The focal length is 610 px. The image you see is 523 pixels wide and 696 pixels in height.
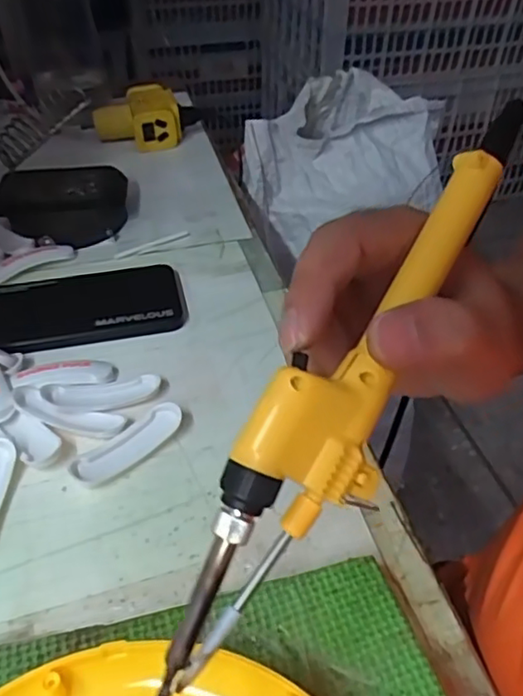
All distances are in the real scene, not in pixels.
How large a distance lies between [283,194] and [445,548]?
43.9cm

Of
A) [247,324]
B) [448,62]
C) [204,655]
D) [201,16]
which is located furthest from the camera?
[201,16]

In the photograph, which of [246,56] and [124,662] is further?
[246,56]

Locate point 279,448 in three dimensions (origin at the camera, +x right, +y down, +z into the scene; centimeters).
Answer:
(0.6, 3.1, 18.6)

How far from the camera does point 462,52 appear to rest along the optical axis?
172.3 cm

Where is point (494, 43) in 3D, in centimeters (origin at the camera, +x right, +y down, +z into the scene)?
(64.7, -84.5, 172.6)

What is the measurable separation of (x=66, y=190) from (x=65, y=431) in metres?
0.252

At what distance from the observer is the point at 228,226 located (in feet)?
1.781

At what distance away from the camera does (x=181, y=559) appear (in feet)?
0.986

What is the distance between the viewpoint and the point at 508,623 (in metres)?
0.273

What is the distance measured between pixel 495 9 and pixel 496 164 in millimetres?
1735

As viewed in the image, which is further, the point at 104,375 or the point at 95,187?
the point at 95,187

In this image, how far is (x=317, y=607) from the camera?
268mm

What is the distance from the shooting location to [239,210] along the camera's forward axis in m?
0.568

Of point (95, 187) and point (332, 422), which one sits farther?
point (95, 187)

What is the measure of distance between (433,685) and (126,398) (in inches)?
9.17

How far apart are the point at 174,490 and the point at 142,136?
45.2cm

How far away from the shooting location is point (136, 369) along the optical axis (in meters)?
0.402

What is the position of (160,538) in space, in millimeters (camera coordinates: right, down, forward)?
(-52, 98, 311)

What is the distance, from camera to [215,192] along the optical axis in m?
0.603

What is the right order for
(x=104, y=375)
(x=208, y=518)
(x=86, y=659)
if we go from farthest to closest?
(x=104, y=375)
(x=208, y=518)
(x=86, y=659)

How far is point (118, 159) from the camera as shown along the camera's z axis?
63.7 centimetres

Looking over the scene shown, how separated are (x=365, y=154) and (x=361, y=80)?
157mm
